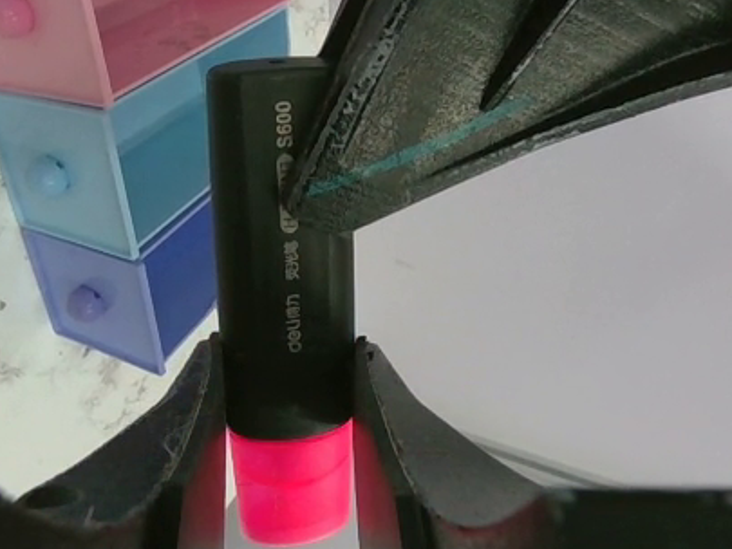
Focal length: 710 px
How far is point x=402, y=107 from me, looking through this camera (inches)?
4.5

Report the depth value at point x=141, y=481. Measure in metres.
0.076

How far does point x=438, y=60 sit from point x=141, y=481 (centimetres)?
7.6

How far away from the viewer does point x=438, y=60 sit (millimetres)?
112

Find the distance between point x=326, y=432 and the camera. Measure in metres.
0.145

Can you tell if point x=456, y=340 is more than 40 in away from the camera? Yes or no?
no

